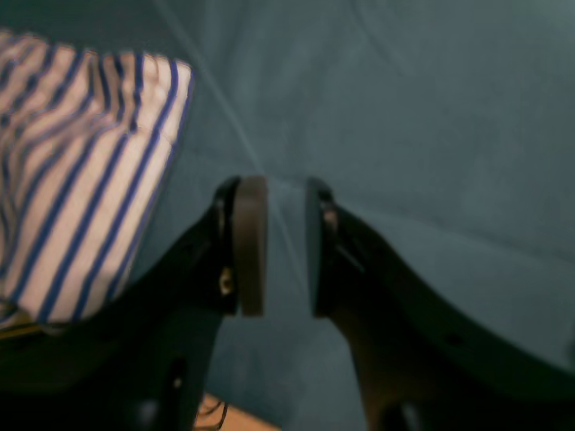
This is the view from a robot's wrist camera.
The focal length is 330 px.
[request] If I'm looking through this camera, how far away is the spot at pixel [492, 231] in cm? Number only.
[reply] 21.0
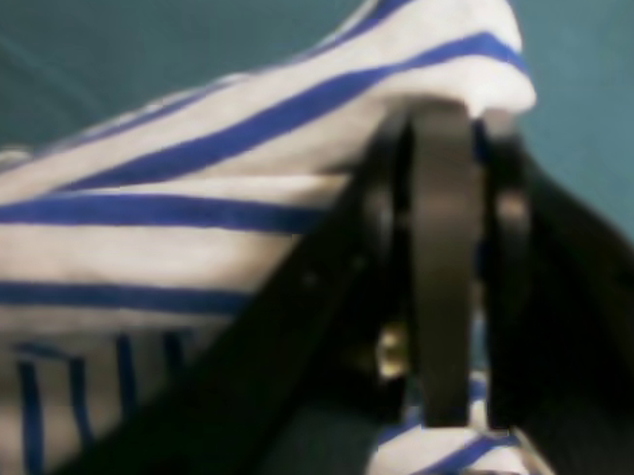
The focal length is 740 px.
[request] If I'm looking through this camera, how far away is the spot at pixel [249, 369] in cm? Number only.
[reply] 7.3
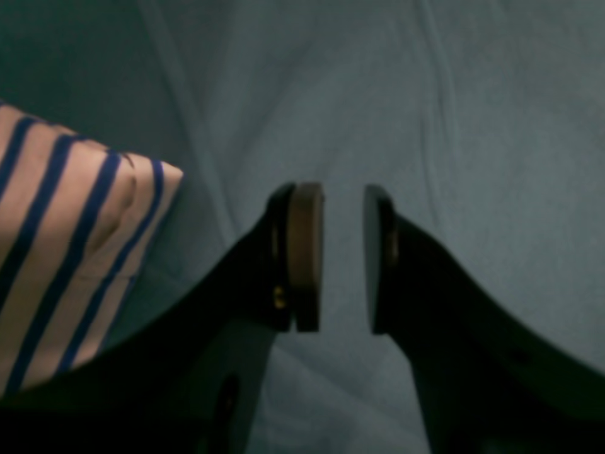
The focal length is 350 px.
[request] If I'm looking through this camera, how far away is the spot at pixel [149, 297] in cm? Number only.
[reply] 21.3
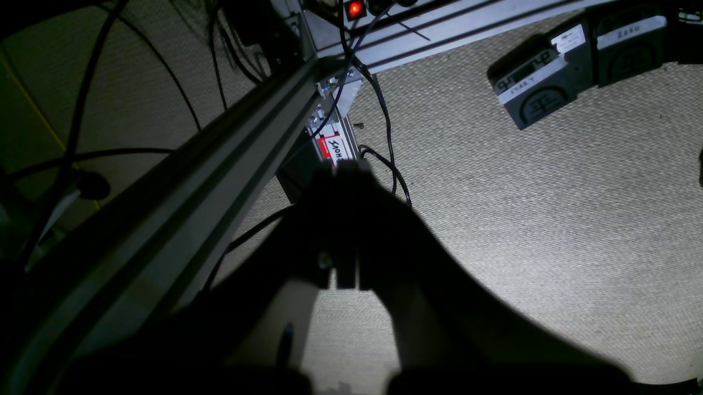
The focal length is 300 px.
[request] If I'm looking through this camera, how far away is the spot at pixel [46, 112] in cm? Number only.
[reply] 75.1
